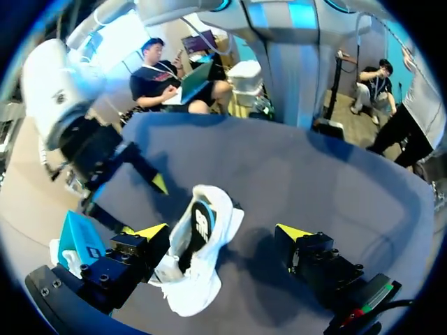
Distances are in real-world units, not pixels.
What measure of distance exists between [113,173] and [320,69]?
77.6cm

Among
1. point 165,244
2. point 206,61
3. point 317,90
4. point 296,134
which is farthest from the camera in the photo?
point 206,61

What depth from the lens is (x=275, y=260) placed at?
0.24 metres

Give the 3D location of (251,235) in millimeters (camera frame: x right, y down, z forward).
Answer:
(60, 137, 284)

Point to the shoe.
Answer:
(195,250)

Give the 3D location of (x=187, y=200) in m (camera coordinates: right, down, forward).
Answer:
(-0.090, 0.076, 0.372)

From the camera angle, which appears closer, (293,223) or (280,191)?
(293,223)

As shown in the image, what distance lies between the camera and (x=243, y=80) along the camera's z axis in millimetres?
1351

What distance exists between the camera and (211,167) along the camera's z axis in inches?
15.83

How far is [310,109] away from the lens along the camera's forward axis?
0.60 metres

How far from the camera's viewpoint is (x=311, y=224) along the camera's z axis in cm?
25.4

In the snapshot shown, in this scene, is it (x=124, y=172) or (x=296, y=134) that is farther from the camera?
(x=124, y=172)

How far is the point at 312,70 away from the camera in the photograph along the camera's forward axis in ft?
1.39

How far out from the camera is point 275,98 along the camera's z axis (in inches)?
26.43

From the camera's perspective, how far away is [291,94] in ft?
1.82

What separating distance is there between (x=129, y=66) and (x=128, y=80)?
0.19m

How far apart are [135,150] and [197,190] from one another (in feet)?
0.40

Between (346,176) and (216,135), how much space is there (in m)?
0.40
